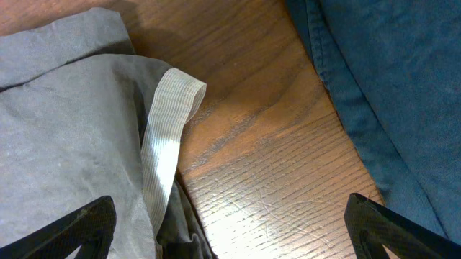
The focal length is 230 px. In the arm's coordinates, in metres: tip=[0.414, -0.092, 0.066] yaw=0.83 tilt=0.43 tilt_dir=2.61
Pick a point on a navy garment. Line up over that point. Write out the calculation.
Navy garment: at (383, 44)
Going straight down, the gripper lands at: (238, 175)
Error right in the picture ~ 0.095 m
Error up in the picture ~ 0.091 m
Picture right, in the arm's axes = (cos(yaw), sin(yaw)) = (cos(0.83), sin(0.83)) = (0.675, 0.738)
Picture up, in the arm's axes = (-sin(yaw), cos(yaw)) = (-0.738, 0.675)
Move = error right * picture right + error up * picture up = 0.095 * (0.675, 0.738) + 0.091 * (-0.738, 0.675) = (-0.003, 0.132) m
Target = tip + move = (0.414, -0.092) + (-0.003, 0.132) = (0.411, 0.040) m
Length of the move = sqrt((-0.003)**2 + 0.132**2) = 0.132 m
Lined up before the move (within 0.02 m)? 0.132 >= 0.02, so no
